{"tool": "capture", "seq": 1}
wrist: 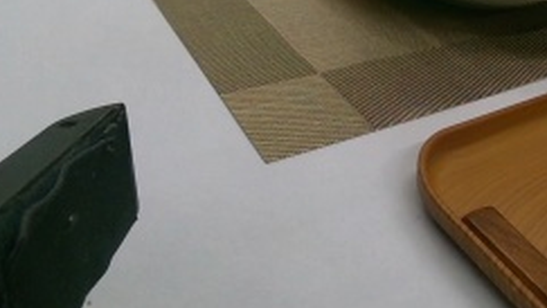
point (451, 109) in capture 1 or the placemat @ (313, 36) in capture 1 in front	point (451, 109) in capture 1
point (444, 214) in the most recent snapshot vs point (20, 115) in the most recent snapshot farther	point (20, 115) in the most recent snapshot
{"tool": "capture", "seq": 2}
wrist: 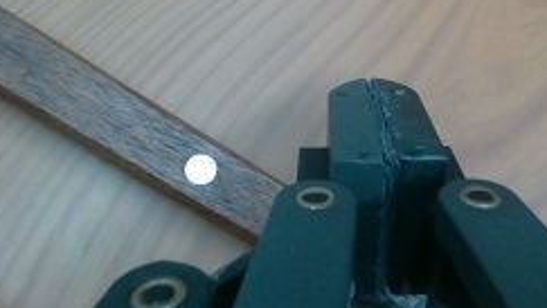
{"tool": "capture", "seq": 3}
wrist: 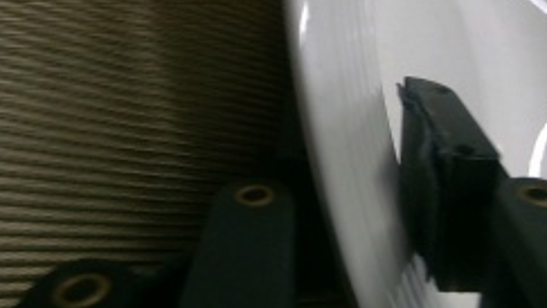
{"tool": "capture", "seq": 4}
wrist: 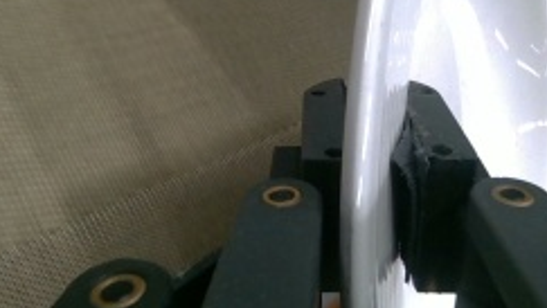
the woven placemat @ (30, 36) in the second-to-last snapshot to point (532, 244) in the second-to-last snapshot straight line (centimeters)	9.4
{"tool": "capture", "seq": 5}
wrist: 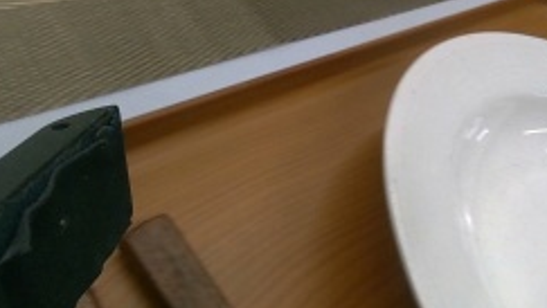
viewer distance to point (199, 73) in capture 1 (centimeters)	24.7
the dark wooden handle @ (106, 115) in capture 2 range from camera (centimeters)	10.6
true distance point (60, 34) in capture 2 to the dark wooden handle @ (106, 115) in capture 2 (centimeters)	2.7
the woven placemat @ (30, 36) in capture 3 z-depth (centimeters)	9.7
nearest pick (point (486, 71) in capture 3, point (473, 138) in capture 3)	point (473, 138) in capture 3
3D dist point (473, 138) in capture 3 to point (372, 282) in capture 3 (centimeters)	2.9
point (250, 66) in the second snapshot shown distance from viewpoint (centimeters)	11.8
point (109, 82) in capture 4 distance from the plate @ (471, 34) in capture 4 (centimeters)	14.2
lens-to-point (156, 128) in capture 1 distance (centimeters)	21.4
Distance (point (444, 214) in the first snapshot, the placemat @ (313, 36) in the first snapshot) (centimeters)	14.8
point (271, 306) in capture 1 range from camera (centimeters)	15.7
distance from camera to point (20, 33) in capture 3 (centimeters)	9.6
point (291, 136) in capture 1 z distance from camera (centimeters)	21.6
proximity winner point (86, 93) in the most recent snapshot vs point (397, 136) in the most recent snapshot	point (397, 136) in the most recent snapshot
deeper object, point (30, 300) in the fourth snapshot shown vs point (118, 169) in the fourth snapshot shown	point (118, 169) in the fourth snapshot shown
